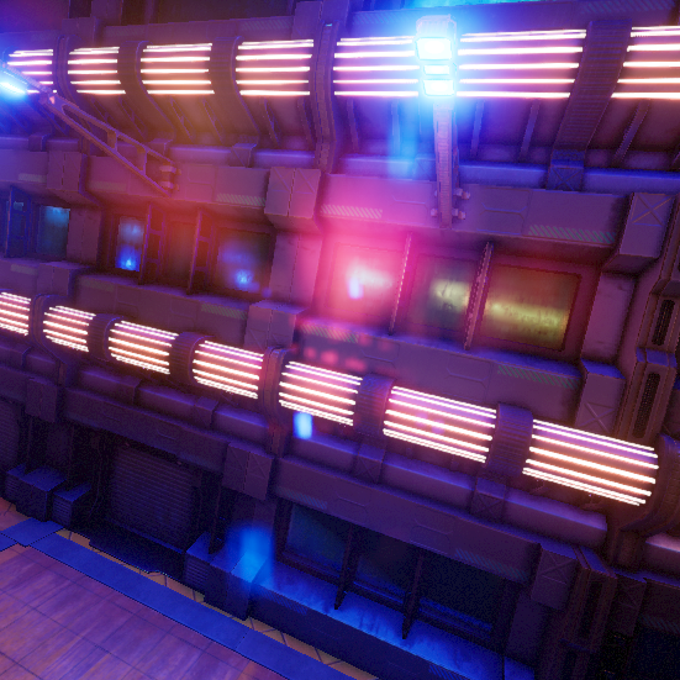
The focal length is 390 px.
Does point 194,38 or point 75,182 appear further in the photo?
point 75,182

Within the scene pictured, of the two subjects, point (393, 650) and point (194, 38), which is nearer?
point (393, 650)

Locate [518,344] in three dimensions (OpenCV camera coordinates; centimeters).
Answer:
(267, 8, 595)

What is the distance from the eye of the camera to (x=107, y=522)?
8.59 metres

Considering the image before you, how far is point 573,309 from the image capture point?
579cm

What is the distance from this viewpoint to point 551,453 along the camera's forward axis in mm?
4869

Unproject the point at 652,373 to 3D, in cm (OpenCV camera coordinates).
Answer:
(373, 41, 479)

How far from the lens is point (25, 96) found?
311 inches

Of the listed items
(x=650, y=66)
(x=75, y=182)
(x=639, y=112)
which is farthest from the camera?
(x=75, y=182)

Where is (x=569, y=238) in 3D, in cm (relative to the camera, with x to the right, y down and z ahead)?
(300, -132, 524)

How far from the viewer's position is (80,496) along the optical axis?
835cm

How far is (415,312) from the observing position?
259 inches

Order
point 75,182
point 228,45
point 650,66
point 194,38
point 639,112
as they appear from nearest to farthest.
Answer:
point 650,66
point 639,112
point 228,45
point 194,38
point 75,182

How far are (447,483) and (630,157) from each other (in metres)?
5.20

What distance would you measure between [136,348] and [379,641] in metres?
6.27

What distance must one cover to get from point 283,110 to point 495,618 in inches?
347

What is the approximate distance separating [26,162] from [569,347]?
429 inches

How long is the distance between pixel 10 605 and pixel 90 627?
1.42m

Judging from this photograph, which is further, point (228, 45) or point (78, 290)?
point (78, 290)

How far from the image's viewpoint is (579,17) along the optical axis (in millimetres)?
5138

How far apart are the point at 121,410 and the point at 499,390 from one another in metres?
6.90

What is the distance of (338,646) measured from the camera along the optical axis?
642cm

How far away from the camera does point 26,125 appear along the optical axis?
342 inches
